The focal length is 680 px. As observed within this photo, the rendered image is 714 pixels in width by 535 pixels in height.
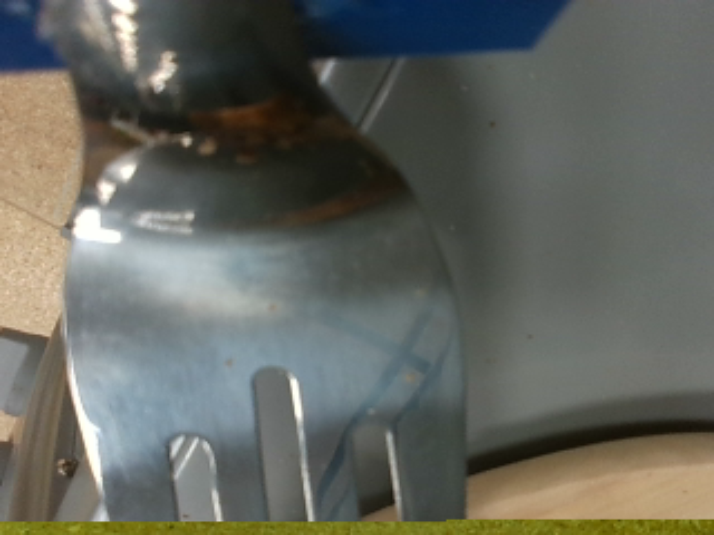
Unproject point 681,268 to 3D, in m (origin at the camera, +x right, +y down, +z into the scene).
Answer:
(0.056, 0.001, 0.122)

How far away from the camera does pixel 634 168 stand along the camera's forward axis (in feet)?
0.370

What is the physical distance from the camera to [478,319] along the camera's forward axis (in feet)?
0.408

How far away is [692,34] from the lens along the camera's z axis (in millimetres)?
104

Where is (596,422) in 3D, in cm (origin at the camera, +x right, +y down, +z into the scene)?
(4.5, 3.1, 13.6)

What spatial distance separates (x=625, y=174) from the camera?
11.3 cm

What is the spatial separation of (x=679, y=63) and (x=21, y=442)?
0.684 ft

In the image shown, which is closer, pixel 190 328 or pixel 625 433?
pixel 190 328

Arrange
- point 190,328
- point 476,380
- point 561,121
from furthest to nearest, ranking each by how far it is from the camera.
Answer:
point 476,380 → point 561,121 → point 190,328

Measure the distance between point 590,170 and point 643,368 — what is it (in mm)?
43

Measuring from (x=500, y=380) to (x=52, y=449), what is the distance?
0.462ft

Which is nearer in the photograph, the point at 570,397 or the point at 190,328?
the point at 190,328

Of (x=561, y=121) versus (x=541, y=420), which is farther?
(x=541, y=420)

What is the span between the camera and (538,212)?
116 mm

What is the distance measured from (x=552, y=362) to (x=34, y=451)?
156 millimetres

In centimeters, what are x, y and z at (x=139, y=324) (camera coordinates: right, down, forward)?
(-2.6, 0.7, 7.9)

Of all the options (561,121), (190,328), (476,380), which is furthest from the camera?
(476,380)

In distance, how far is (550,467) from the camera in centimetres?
12.4

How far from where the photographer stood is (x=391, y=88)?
10.5 cm

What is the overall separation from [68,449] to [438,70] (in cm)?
16.1

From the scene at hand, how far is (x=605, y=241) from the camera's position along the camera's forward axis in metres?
0.119

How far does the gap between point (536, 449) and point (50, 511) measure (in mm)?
129

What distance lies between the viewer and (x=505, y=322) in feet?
0.409
